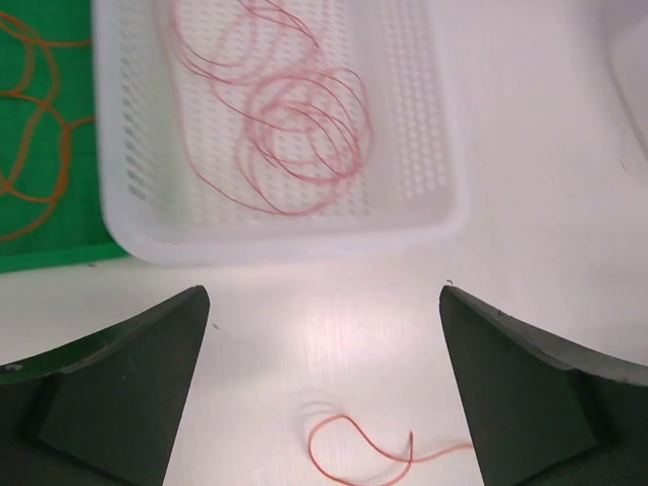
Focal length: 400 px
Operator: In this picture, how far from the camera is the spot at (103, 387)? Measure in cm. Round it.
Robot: Approximately 8 cm.
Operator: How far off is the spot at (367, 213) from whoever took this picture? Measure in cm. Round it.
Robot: Approximately 40 cm.
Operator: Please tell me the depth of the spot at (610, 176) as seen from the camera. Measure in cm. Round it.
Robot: Approximately 50 cm.
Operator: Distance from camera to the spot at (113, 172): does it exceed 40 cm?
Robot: No.
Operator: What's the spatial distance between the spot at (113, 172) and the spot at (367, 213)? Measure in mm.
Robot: Approximately 231 mm.
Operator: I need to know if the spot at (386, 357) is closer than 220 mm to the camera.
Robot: No.
